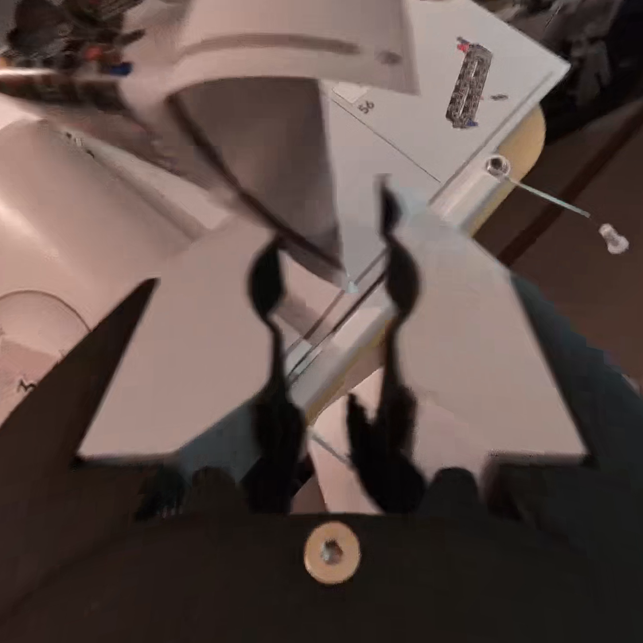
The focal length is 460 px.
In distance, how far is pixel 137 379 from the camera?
7.7 cm

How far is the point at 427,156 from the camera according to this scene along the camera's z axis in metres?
0.24

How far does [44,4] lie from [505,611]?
0.14 meters

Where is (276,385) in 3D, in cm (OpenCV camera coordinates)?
(-0.7, 0.9, 7.6)

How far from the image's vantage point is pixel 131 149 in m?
0.10

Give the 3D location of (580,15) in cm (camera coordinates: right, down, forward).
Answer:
(25.3, -29.7, 39.1)

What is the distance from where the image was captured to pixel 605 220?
392 mm

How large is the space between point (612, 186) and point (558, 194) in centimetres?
4.8

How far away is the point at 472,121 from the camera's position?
0.823ft

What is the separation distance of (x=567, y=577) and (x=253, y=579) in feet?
0.10

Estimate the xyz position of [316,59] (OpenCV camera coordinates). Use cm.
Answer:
(-0.1, -4.1, 6.5)

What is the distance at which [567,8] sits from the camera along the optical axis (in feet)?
1.27

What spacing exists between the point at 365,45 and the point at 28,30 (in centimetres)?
8.4

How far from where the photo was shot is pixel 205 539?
0.06 metres

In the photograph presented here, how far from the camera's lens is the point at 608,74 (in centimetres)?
43.1

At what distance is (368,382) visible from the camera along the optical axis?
0.44 metres
